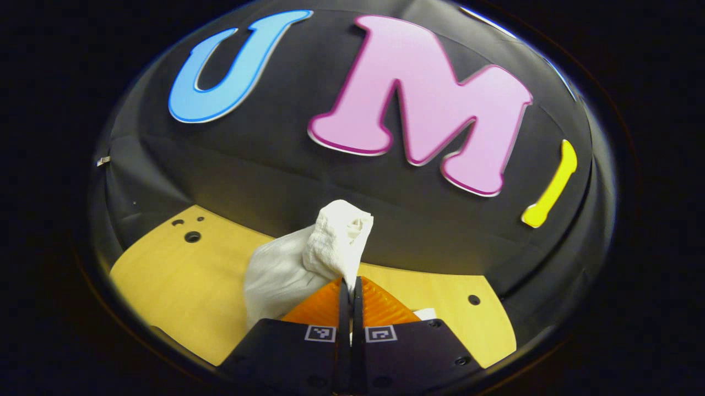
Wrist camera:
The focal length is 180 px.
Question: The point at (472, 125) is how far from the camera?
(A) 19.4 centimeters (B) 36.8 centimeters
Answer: (A) 19.4 centimeters

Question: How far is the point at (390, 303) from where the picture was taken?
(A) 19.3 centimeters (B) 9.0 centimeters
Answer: (B) 9.0 centimeters

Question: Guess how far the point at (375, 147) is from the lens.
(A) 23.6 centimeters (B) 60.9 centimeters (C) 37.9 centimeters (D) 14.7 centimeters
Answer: (A) 23.6 centimeters

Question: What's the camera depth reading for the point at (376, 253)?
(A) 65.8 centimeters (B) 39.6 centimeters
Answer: (B) 39.6 centimeters

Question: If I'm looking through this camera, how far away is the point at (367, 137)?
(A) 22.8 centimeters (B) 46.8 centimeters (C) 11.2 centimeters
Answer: (A) 22.8 centimeters

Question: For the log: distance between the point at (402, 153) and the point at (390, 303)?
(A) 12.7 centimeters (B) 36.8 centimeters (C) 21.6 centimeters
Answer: (C) 21.6 centimeters

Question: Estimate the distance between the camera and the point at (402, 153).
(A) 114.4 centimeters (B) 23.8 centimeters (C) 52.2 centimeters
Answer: (B) 23.8 centimeters

